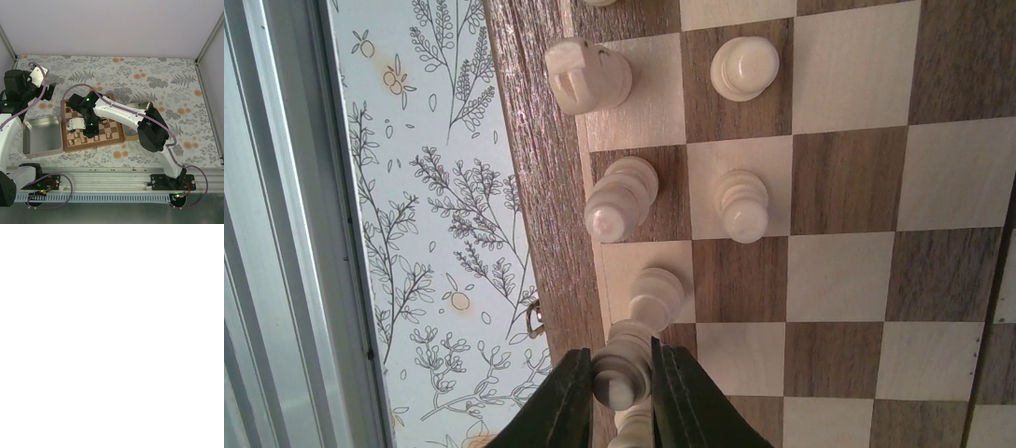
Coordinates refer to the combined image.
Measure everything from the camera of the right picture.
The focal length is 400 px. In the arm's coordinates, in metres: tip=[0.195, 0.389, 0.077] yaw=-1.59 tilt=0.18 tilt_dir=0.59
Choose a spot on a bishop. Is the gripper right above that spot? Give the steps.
Bishop: at (618, 198)
Where the gripper would land: (630, 370)
Offset right in the picture ≈ -0.003 m
Offset up in the picture ≈ 0.040 m
Picture right, in the arm's axes = (cos(yaw), sin(yaw)) = (cos(-1.59), sin(-1.59)) = (-0.019, -1.000)
Picture up, in the arm's axes = (-sin(yaw), cos(yaw)) = (1.000, -0.019)
Move = offset right × picture right + offset up × picture up = -0.003 × (-0.019, -1.000) + 0.040 × (1.000, -0.019) = (0.040, 0.002) m
Target = tip + move = (0.195, 0.389) + (0.040, 0.002) = (0.235, 0.391) m
Distance to move = √(0.040² + 0.002²) = 0.040 m
Lined up (within 0.02 m)? 0.040 ≥ 0.02, so no
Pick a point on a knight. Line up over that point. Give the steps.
Knight: at (587, 76)
Where the gripper would land: (630, 370)
Offset right in the picture ≈ -0.008 m
Offset up in the picture ≈ 0.066 m
Picture right, in the arm's axes = (cos(yaw), sin(yaw)) = (cos(-1.59), sin(-1.59)) = (-0.019, -1.000)
Picture up, in the arm's axes = (-sin(yaw), cos(yaw)) = (1.000, -0.019)
Move = offset right × picture right + offset up × picture up = -0.008 × (-0.019, -1.000) + 0.066 × (1.000, -0.019) = (0.066, 0.007) m
Target = tip + move = (0.195, 0.389) + (0.066, 0.007) = (0.261, 0.396) m
Distance to move = √(0.066² + 0.007²) = 0.066 m
Lined up before moving (within 0.02 m)? 0.066 ≥ 0.02, so no
